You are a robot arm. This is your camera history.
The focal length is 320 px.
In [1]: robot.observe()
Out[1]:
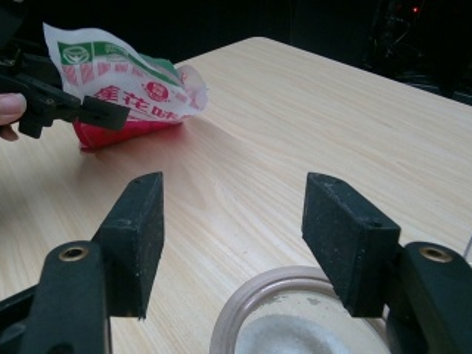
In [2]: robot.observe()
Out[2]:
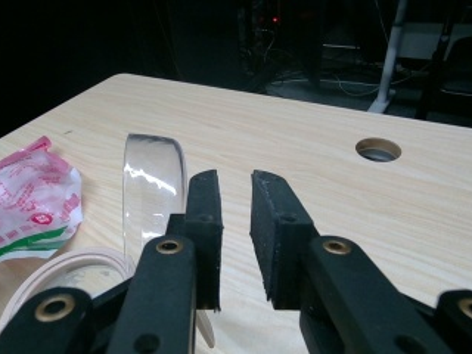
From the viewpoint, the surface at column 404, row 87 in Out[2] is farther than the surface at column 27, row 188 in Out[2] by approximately 1360 mm.
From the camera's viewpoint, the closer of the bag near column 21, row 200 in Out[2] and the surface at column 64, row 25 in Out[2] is the bag near column 21, row 200 in Out[2].
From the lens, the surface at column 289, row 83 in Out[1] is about 485 mm away.
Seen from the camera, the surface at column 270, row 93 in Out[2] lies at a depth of 1825 mm.
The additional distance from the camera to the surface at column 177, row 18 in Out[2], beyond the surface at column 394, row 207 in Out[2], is 1131 mm.
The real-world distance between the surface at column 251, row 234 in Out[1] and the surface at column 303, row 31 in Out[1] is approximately 1416 mm.
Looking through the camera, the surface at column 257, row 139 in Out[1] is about 381 mm away.
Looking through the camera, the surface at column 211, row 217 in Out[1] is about 292 mm away.
